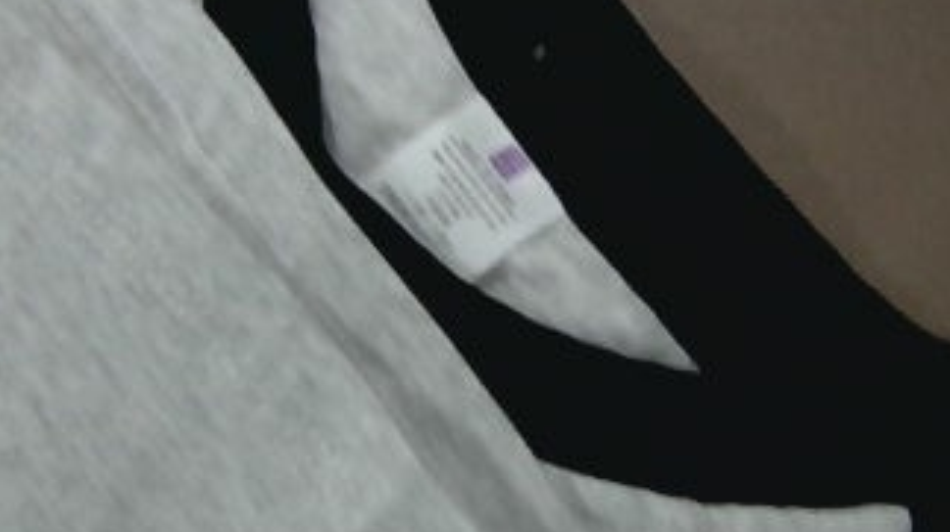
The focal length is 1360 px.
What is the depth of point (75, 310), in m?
0.232
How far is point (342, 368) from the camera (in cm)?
22.1
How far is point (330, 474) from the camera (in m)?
0.219
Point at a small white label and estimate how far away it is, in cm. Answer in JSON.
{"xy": [463, 186], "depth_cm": 22.9}
